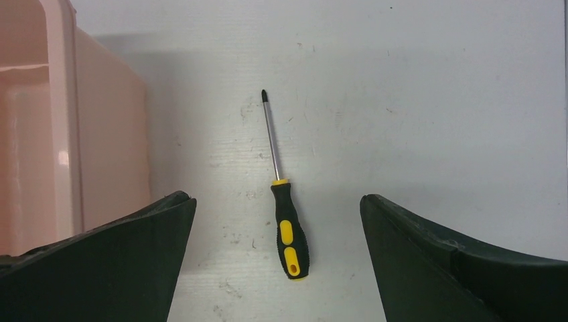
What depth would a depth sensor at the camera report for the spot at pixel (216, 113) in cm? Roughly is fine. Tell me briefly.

I'd estimate 32 centimeters.

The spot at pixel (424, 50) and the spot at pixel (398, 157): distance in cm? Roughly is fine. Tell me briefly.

12 centimeters

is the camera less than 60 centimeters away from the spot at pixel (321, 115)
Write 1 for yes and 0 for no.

1

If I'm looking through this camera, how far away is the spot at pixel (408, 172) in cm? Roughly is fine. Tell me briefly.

It's 31 centimeters away.

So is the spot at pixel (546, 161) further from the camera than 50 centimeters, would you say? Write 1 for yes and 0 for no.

0

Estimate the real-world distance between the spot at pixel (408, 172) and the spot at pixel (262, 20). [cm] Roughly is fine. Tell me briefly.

Around 23 centimeters, point to point.

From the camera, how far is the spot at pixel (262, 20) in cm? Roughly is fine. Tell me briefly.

I'd say 32 centimeters.

